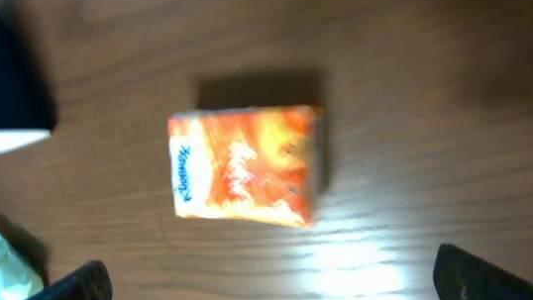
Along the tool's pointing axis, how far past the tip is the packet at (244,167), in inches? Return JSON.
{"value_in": 2.5}

